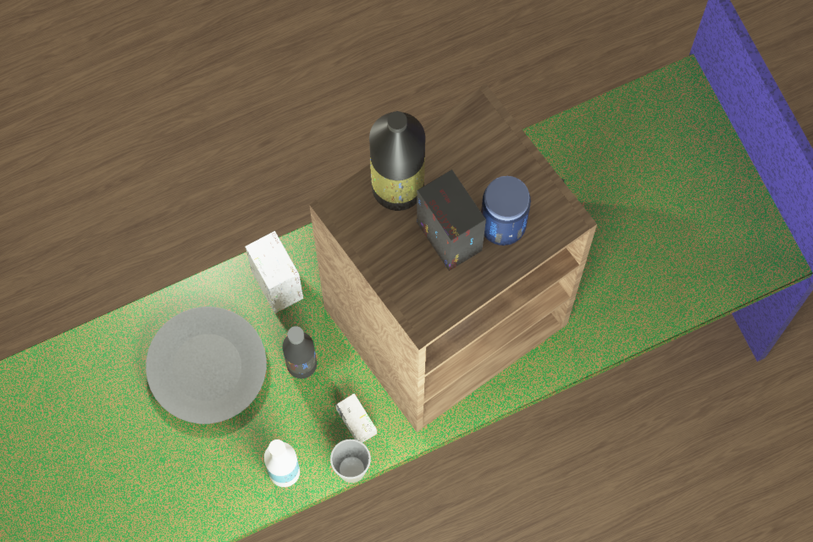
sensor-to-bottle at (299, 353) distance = 384 cm
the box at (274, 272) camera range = 387 cm
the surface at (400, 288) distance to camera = 336 cm
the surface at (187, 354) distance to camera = 400 cm
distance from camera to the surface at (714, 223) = 408 cm
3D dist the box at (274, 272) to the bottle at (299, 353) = 16 cm
